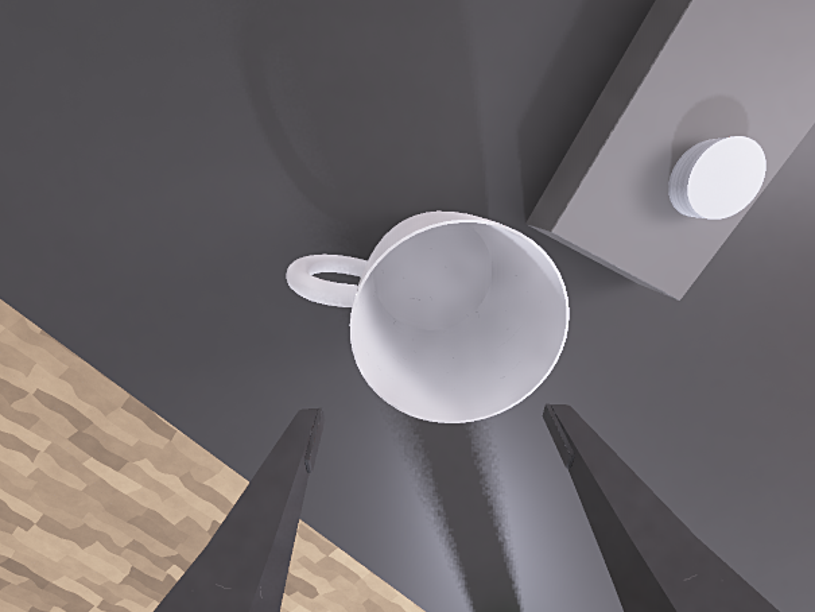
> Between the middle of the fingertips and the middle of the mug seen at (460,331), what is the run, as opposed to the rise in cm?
2.5cm
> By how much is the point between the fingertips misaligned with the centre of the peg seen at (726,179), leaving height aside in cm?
16.9cm
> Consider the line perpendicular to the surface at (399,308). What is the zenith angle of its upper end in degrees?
0°
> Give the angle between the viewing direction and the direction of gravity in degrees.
20°
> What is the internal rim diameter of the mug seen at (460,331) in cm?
8.7cm
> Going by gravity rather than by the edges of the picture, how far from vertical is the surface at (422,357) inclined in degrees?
4°
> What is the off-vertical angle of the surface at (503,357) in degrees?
2°
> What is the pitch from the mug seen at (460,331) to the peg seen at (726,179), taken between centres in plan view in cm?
14.8cm
